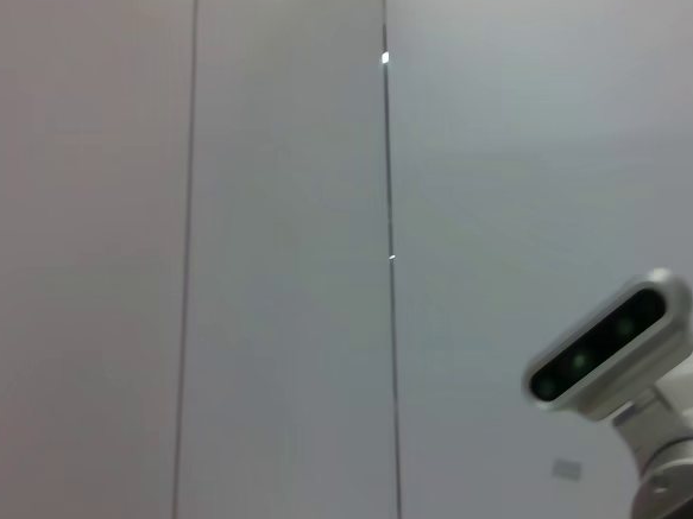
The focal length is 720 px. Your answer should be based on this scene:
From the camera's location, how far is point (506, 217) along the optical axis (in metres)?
0.91

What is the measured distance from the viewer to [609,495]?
798mm

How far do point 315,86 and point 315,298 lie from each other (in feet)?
0.84

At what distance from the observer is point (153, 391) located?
0.53 m

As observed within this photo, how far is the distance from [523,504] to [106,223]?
1.879 ft

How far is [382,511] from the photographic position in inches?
33.09

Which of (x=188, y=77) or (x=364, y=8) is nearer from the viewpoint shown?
(x=188, y=77)

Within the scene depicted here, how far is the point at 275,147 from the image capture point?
74.0 cm

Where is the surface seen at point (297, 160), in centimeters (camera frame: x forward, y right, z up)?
(77.8, -5.2, 10.6)

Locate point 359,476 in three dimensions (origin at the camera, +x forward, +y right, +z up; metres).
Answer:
(0.802, 0.014, -0.240)

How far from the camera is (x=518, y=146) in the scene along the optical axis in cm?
92.4

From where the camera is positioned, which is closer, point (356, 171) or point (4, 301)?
point (4, 301)

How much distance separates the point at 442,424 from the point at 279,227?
33.4 centimetres

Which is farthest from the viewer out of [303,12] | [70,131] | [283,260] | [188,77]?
[303,12]

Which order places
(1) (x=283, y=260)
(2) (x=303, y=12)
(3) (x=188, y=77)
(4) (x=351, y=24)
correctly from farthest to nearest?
(4) (x=351, y=24)
(2) (x=303, y=12)
(1) (x=283, y=260)
(3) (x=188, y=77)

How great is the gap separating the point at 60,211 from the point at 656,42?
735 millimetres

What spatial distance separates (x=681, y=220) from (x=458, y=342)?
11.36 inches

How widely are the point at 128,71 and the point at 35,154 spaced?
0.13 meters

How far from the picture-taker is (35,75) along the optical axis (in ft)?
1.53

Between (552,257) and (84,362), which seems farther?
(552,257)

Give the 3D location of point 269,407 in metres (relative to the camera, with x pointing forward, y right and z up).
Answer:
(0.664, -0.071, -0.137)

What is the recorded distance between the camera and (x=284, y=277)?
719 mm

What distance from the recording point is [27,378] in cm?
42.9
